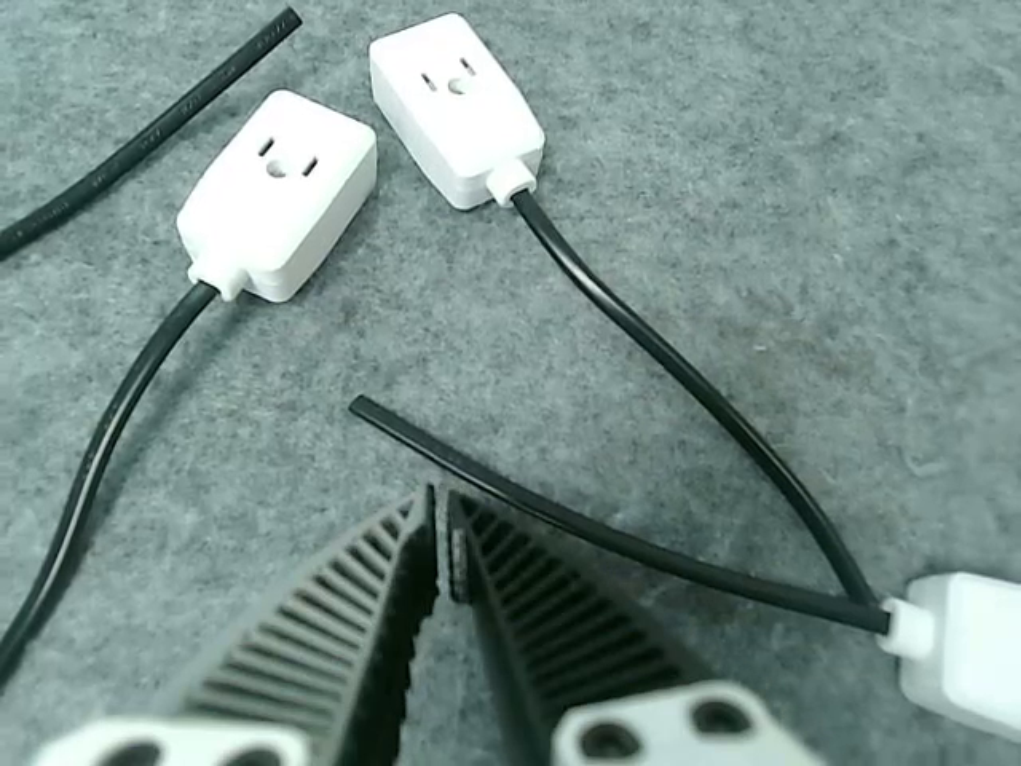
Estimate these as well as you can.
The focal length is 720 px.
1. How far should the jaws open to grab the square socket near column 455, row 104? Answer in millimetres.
approximately 32 millimetres
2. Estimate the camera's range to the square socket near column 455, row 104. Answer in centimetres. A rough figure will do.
approximately 18 centimetres
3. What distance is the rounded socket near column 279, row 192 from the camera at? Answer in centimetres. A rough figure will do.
approximately 17 centimetres
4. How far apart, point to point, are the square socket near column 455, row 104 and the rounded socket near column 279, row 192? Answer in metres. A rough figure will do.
approximately 0.05 metres
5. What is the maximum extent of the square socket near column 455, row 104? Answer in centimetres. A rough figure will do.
approximately 5 centimetres
